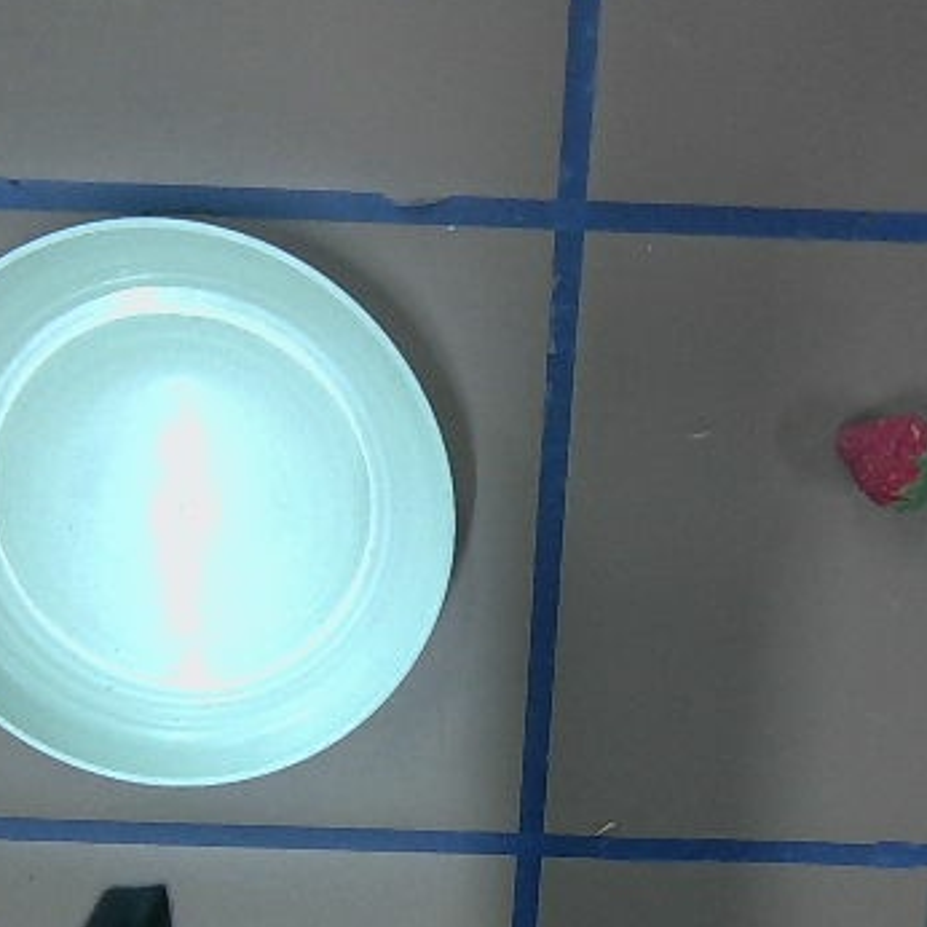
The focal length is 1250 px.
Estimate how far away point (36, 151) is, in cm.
41.9
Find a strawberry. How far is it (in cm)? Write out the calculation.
Position in the image: (898, 456)
Edges: (892, 416), (892, 507)
Span in pixels = 507 - 416 = 91 px
Actual span: about 3.1 cm
Depth = focal length * actual span / span in pixels = 1250 * 3.1 / 91 = 42.6 cm
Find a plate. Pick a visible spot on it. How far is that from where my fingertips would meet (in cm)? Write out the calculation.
Where the fingertips would meet: pixel (548, 907), depth: about 15.9 cm
Plate: pixel (164, 491), depth: about 44.5 cm
Forward = object depth - fingertip depth = 44.5 - 15.9 = 28.6 cm
Right of the fingertips: about -11.6 cm
Down from the fingertips: about -7.8 cm
Straight-line distance = sqrt(forward^2 + right^2 + down^2) = sqrt(28.6^2 + (-11.6)^2 + (-7.8)^2) = 31.8 cm
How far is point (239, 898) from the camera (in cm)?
49.9
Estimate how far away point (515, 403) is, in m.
0.44
